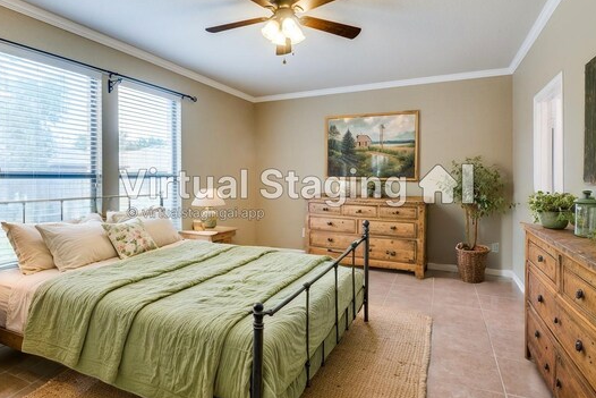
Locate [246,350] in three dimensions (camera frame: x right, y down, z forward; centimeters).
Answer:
(-23, 68, 156)

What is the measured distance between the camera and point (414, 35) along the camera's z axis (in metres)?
3.31

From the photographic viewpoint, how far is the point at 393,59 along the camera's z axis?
3.98 metres

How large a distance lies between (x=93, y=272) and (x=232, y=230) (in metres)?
2.11

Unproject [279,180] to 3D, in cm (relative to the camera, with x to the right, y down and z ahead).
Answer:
(-32, -31, 585)

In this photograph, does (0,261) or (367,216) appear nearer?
(0,261)

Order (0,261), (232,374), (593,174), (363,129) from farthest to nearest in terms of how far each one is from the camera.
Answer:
(363,129) > (0,261) > (593,174) > (232,374)

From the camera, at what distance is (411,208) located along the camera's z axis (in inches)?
173

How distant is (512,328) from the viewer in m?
3.01

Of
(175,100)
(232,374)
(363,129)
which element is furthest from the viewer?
(363,129)

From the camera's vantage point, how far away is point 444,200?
15.6 feet

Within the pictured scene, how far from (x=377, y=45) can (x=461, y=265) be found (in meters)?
2.79

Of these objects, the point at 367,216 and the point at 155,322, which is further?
the point at 367,216

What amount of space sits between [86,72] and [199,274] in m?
2.34

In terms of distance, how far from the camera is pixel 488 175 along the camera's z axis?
435 centimetres

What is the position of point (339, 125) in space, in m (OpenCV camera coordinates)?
(0.64, -1.15, 5.31)

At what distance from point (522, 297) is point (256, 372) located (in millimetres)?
3394

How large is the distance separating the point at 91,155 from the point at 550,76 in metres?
4.22

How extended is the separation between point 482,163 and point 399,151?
3.55ft

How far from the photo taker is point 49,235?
2.62 m

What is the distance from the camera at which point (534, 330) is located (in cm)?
233

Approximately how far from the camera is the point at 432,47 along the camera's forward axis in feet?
11.8

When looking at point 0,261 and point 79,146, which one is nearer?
point 0,261
